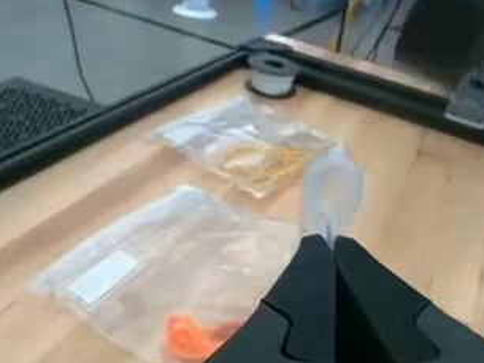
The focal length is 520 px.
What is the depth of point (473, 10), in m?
0.172
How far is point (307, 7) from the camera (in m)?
4.151
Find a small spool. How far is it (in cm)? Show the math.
Position in the image: (272, 78)
Edge pixels: (252, 74), (294, 77)
Size in the image = √((294 − 252)² + (77 − 74)²) = 42 px
Real size ≈ 5.4 cm
Distance from the camera = focal length × real size / size in the image = 520 × 5.4 / 42 = 66.9 cm
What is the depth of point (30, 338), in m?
0.292
